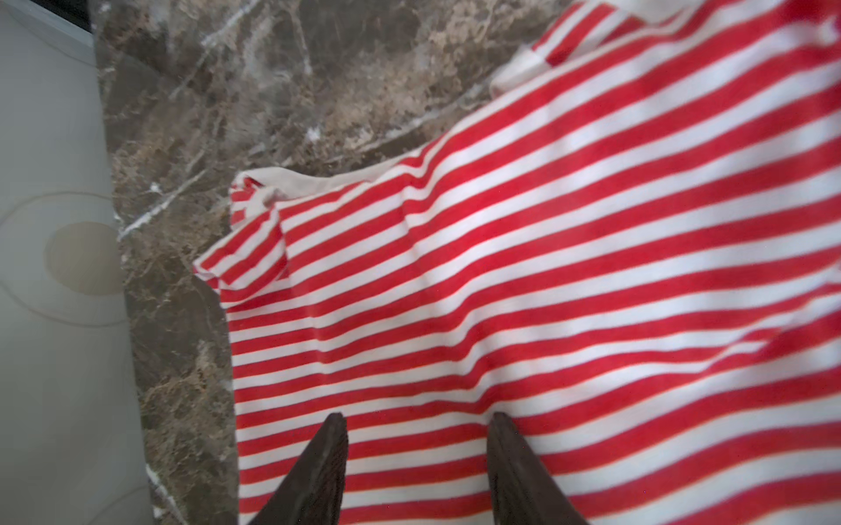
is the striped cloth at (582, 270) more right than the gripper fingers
Yep

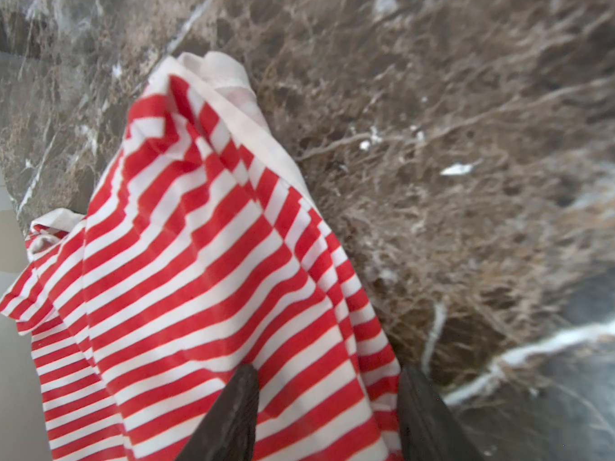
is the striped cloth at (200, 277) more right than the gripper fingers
Nope

